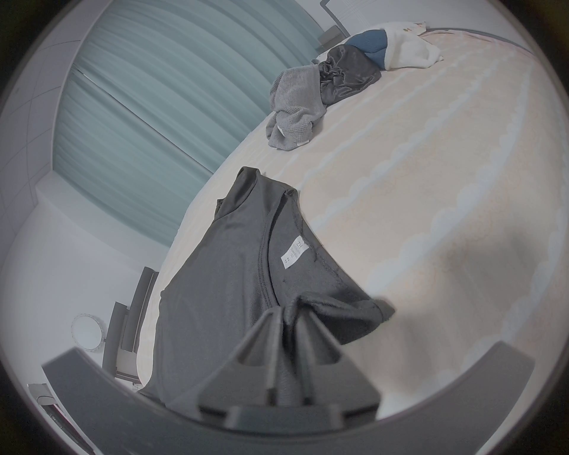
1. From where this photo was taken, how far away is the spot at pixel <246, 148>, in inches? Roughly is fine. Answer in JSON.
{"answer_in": 27}
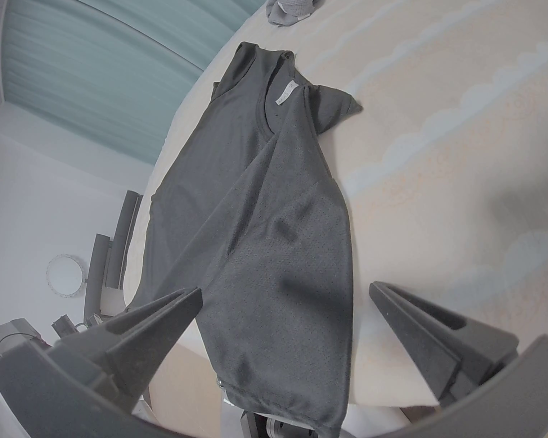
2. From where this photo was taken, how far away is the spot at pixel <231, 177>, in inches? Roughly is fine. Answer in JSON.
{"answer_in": 9}
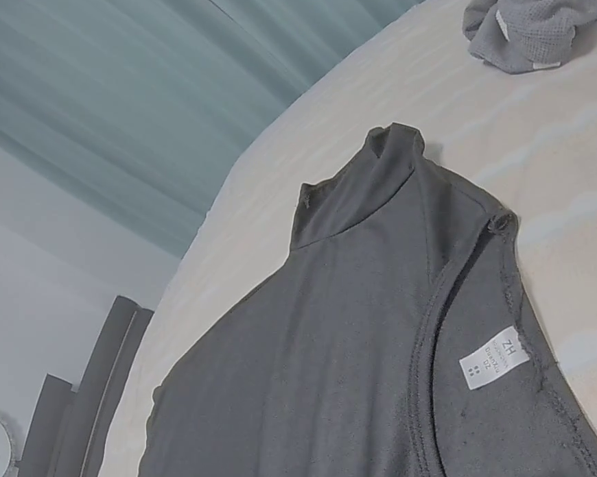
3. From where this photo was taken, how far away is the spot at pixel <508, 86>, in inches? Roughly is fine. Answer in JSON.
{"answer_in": 11}
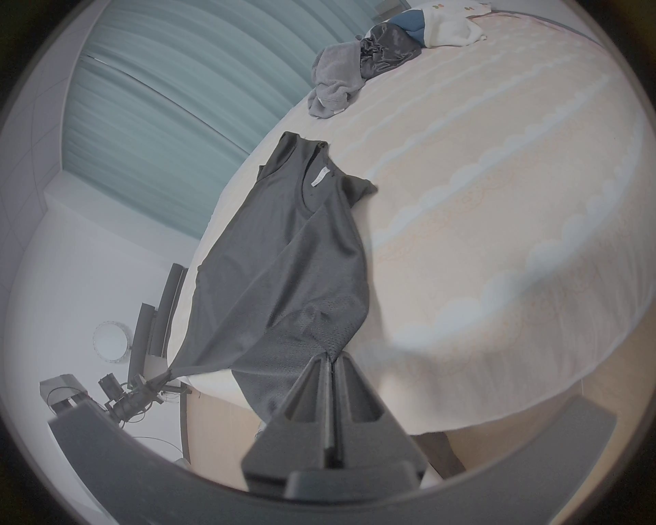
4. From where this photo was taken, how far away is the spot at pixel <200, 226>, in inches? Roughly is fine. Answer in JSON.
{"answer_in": 82}
